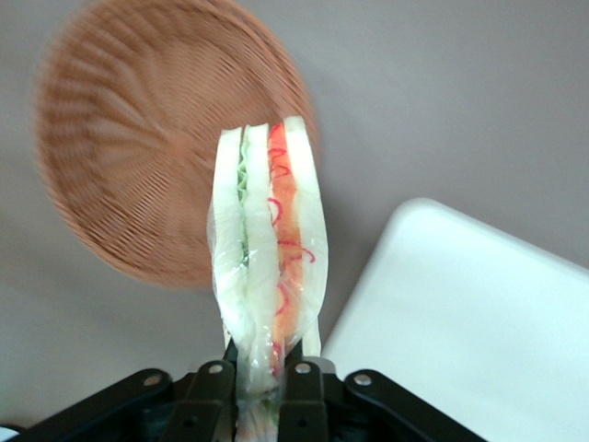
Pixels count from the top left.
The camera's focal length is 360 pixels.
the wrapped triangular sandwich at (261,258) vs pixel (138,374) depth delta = 3.3 cm
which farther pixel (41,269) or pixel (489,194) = pixel (41,269)
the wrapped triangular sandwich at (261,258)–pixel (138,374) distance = 5.8 cm
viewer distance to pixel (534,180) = 36.9 cm
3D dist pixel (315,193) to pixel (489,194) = 29.0 cm
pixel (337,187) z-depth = 39.4 cm
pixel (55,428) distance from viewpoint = 8.9 cm
